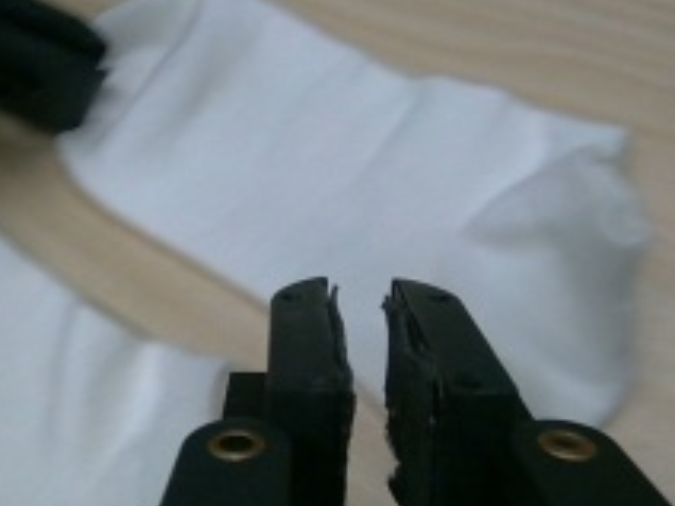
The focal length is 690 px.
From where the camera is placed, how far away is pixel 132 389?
154mm

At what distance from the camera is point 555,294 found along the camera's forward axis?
0.160 meters

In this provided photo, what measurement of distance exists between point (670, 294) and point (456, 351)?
0.099 m

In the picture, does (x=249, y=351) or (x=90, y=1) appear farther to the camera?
(x=90, y=1)

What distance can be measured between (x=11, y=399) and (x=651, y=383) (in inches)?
5.71

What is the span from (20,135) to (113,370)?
97mm

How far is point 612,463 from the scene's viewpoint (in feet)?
0.210

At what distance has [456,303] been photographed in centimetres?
9.3

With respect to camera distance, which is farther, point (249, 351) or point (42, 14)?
point (42, 14)

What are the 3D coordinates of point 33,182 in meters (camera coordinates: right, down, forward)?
(-0.090, -0.021, 0.201)

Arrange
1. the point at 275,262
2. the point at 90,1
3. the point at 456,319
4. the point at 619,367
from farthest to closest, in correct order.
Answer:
the point at 90,1 → the point at 275,262 → the point at 619,367 → the point at 456,319

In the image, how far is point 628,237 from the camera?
166 mm

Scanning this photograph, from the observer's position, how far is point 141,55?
221mm

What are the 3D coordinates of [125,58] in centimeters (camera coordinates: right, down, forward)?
(-6.8, -6.2, 22.2)

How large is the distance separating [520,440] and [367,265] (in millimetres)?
104

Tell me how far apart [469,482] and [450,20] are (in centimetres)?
17.4

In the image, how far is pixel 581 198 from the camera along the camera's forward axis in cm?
17.4

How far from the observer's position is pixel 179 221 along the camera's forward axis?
0.186m

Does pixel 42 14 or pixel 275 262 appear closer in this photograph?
pixel 275 262

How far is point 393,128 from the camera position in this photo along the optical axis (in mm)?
195

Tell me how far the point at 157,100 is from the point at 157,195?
3.8cm

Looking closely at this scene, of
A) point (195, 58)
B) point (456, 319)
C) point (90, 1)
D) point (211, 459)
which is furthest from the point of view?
point (90, 1)

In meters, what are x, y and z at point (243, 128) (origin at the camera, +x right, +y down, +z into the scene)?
(-0.028, -0.036, 0.202)
